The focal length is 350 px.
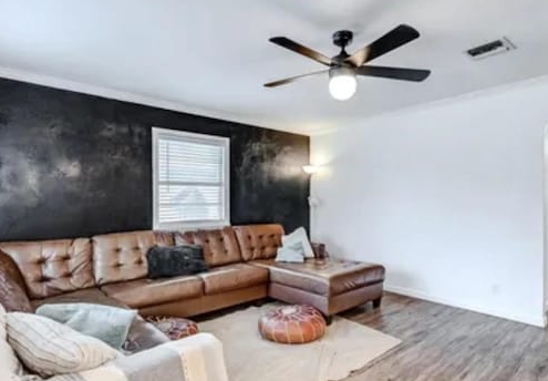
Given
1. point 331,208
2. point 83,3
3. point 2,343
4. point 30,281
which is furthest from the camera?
point 331,208

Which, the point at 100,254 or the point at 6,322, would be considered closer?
the point at 6,322

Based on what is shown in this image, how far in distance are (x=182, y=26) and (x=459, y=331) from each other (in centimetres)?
354

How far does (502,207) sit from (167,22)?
3656 millimetres

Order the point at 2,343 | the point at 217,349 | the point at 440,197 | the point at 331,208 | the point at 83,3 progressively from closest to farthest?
the point at 2,343 < the point at 217,349 < the point at 83,3 < the point at 440,197 < the point at 331,208

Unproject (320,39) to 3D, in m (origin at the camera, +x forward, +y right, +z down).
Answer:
(2.60, 0.35, -1.11)

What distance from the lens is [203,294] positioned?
3588 mm

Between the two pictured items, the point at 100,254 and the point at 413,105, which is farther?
the point at 413,105

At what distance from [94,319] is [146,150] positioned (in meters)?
2.77

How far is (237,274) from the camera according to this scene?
12.6 feet

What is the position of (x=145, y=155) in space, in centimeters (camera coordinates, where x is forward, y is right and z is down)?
(431, -152, -41)

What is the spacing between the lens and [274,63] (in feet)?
10.1

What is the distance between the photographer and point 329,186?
5.71 metres

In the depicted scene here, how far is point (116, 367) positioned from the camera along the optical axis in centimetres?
135

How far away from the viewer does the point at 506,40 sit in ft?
8.27

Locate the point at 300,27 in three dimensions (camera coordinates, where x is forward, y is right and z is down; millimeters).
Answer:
(2416, 186, -1109)

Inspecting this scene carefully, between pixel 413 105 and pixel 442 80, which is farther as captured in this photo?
pixel 413 105

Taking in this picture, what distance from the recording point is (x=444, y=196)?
13.8ft

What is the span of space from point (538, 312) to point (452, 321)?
32.6 inches

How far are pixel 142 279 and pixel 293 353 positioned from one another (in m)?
1.72

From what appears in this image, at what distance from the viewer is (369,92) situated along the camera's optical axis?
153 inches

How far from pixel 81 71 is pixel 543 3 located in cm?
366

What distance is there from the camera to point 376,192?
4.96 meters
